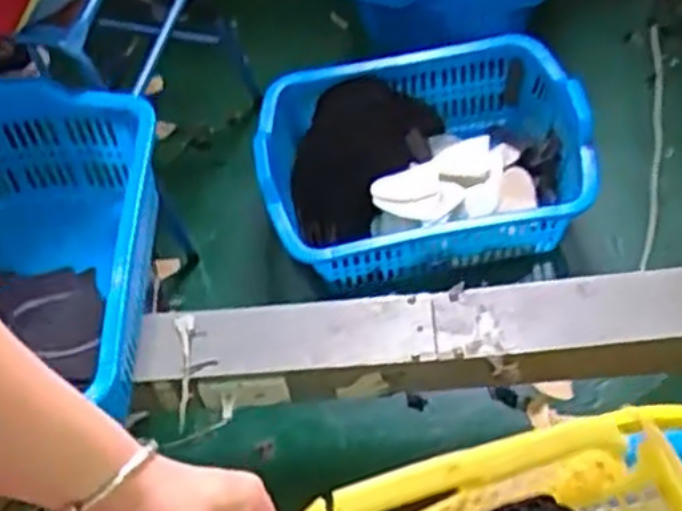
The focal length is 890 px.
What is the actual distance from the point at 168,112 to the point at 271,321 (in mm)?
705

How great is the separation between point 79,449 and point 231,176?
1.23 metres

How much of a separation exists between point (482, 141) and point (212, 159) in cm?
51.8

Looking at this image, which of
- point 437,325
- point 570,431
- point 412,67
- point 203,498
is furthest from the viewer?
point 412,67

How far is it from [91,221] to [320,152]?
0.40m

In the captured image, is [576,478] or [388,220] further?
[388,220]

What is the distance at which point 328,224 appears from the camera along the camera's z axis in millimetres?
1478

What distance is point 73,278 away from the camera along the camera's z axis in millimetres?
1262

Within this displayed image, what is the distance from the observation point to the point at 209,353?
1187 millimetres

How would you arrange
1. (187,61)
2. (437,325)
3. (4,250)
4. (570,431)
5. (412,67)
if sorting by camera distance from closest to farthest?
1. (570,431)
2. (437,325)
3. (4,250)
4. (412,67)
5. (187,61)

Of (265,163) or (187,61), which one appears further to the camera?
(187,61)

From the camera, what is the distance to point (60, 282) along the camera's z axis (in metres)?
1.25

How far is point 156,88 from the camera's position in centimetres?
176.0

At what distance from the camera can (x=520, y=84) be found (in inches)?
63.31

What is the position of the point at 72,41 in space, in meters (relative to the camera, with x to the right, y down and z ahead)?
(-0.374, -0.299, 1.263)

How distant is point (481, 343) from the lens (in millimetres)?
1153

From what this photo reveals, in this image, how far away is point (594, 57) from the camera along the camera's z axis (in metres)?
1.77

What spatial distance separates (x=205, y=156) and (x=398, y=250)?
513 mm

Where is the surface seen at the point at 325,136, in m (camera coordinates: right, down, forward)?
(-0.026, -0.202, 1.514)

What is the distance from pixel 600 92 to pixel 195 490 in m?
1.49

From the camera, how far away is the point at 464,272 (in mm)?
1489

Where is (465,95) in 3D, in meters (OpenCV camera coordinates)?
(0.227, -0.293, 1.617)

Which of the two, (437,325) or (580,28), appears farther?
(580,28)
